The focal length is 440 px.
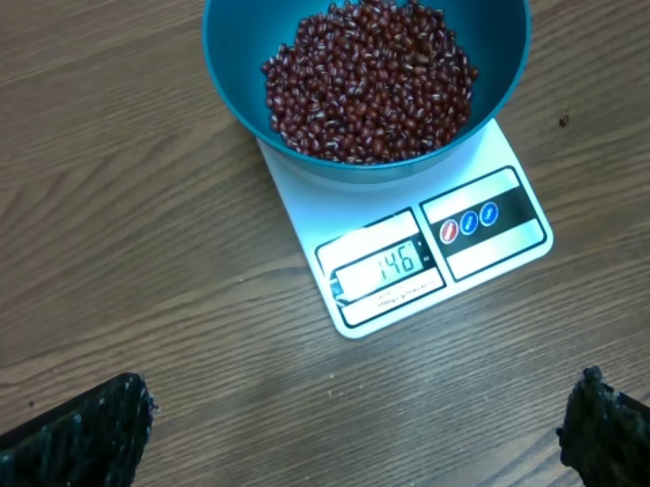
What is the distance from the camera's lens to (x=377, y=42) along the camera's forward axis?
27.3cm

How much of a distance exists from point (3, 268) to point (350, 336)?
0.24 metres

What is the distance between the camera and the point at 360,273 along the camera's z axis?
0.28 meters

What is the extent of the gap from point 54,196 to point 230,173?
0.13 m

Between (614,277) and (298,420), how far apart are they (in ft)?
0.74

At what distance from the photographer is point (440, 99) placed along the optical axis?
260mm

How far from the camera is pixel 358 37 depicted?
0.906ft

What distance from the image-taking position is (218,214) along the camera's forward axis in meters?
0.32

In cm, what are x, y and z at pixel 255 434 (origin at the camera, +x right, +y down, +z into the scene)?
(-4.3, 11.9, 27.7)

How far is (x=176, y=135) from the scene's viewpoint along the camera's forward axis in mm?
334

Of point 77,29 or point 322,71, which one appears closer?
point 322,71

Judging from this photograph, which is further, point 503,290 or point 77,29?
point 77,29

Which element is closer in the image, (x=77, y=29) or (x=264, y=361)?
(x=264, y=361)

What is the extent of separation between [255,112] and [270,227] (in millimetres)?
81

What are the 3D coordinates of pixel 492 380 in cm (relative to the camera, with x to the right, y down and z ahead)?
(10.6, 8.7, 26.8)

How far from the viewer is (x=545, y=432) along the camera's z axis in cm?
25.8

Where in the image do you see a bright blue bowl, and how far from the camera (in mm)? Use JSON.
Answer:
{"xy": [505, 54], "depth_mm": 234}

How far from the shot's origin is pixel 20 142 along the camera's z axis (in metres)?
0.35
